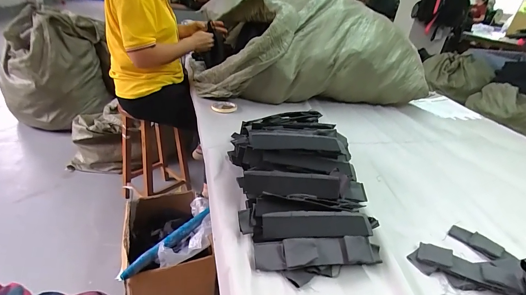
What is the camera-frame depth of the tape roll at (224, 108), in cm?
100.6
